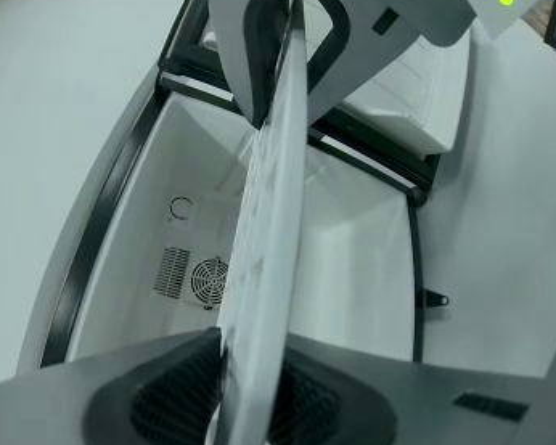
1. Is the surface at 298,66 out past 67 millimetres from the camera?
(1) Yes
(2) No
(1)
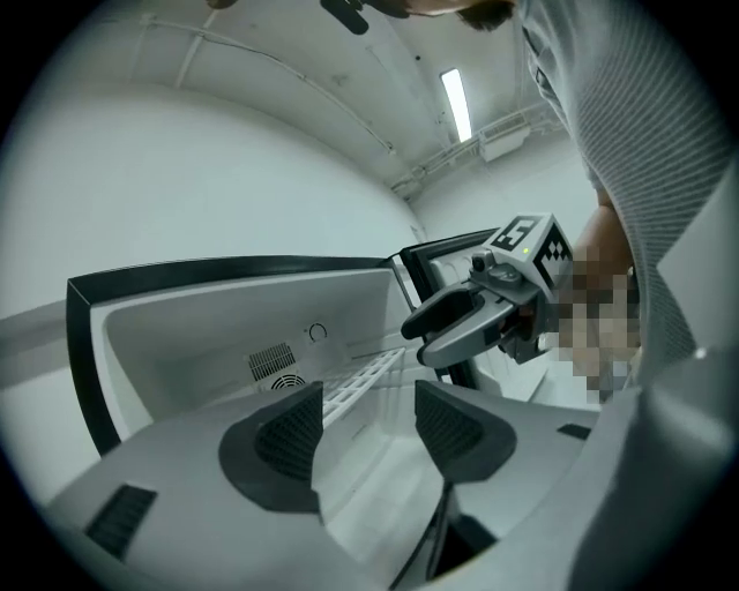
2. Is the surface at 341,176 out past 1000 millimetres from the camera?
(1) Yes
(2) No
(1)
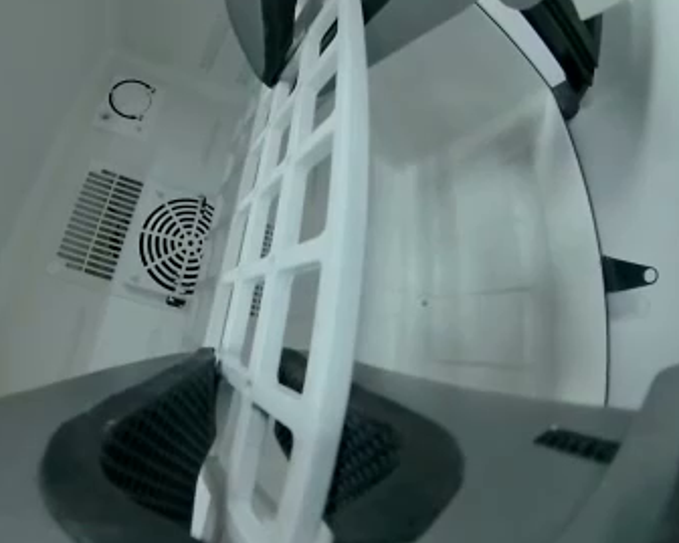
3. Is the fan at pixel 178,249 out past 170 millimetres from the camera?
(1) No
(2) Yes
(2)
